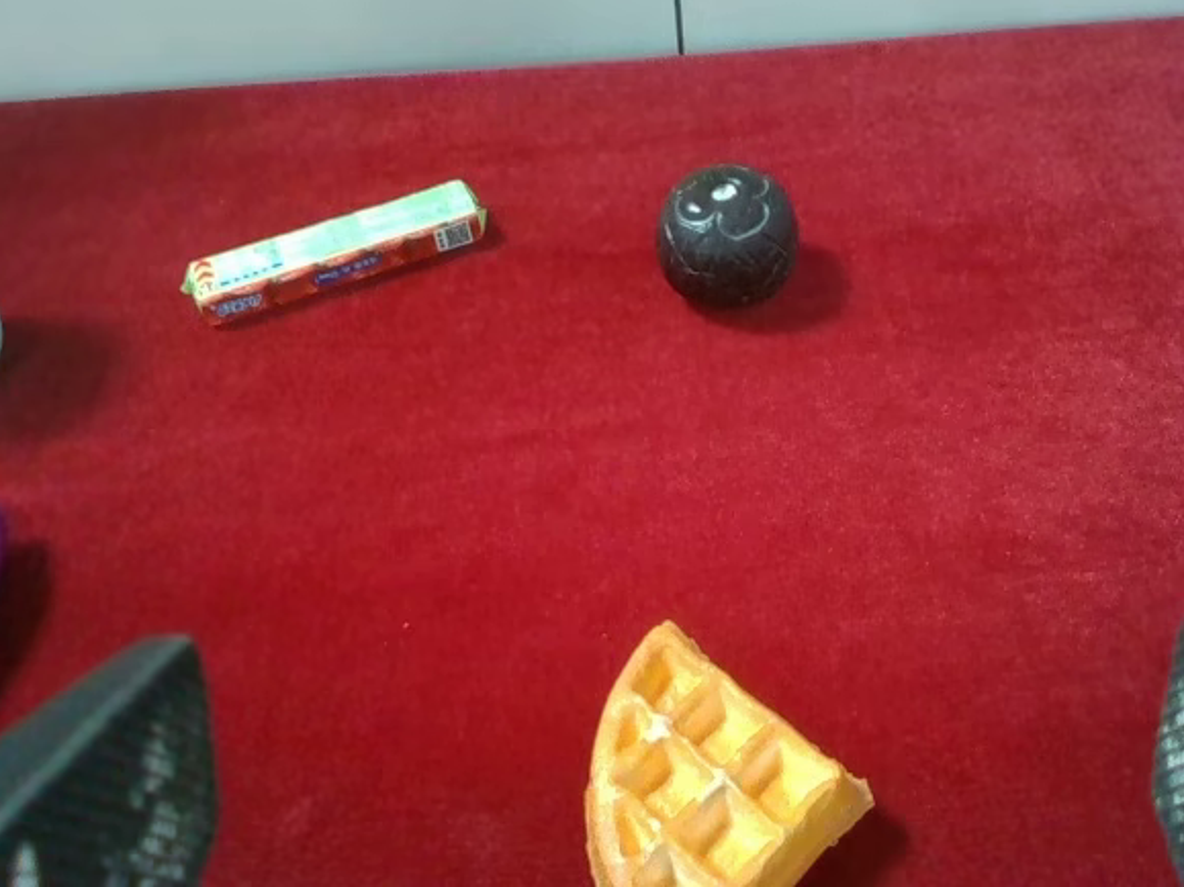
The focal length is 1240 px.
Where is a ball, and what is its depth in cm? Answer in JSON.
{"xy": [731, 234], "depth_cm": 49.5}
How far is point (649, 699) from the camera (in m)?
0.379
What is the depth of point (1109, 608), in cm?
42.4
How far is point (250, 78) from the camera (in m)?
0.681
